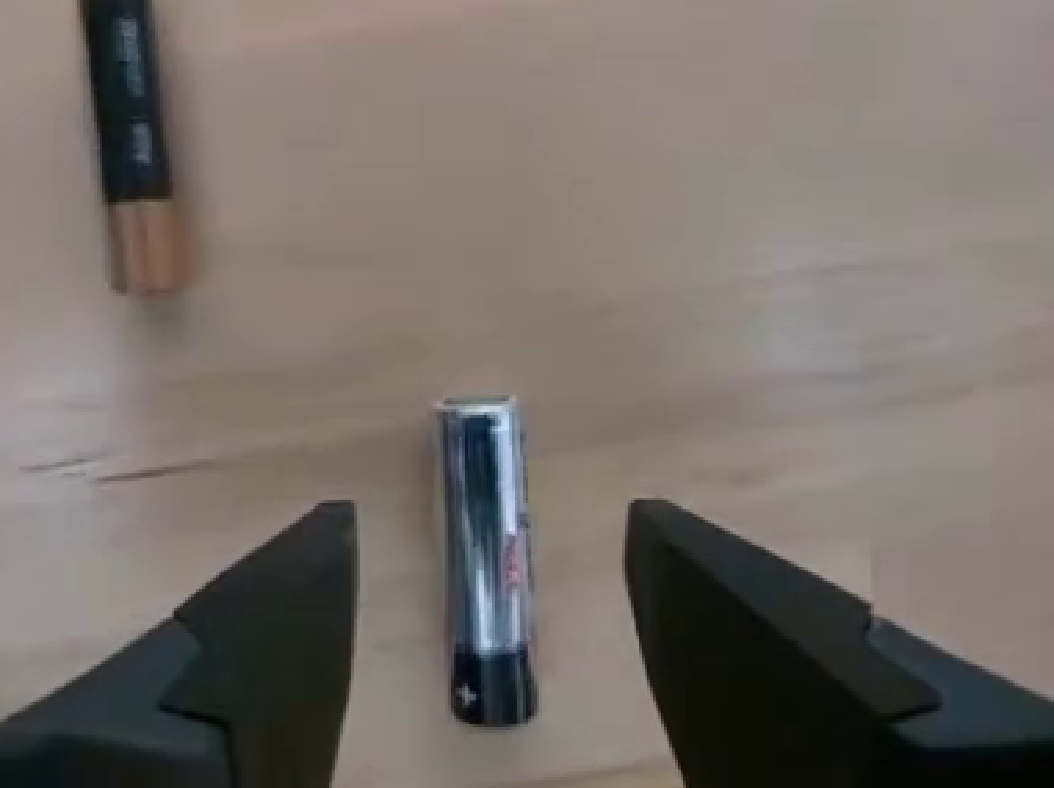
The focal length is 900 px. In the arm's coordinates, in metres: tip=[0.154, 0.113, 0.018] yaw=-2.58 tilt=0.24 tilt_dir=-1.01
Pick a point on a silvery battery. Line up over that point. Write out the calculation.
Silvery battery: pixel (479, 562)
Where the gripper would land: (493, 503)
Offset right in the picture ~ -0.002 m
Offset up in the picture ~ -0.009 m
Picture right, in the arm's axes = (cos(yaw), sin(yaw)) = (cos(-2.58), sin(-2.58)) = (-0.846, -0.533)
Picture up, in the arm's axes = (-sin(yaw), cos(yaw)) = (0.533, -0.846)
Move = offset right * picture right + offset up * picture up = -0.002 * (-0.846, -0.533) + (-0.009) * (0.533, -0.846) = (-0.003, 0.009) m
New position = tip + move = (0.154, 0.113) + (-0.003, 0.009) = (0.151, 0.122) m
Distance to move = sqrt((-0.003)**2 + 0.009**2) = 0.009 m
Lined up to begin with (within 0.02 m)? 0.009 < 0.02, so yes
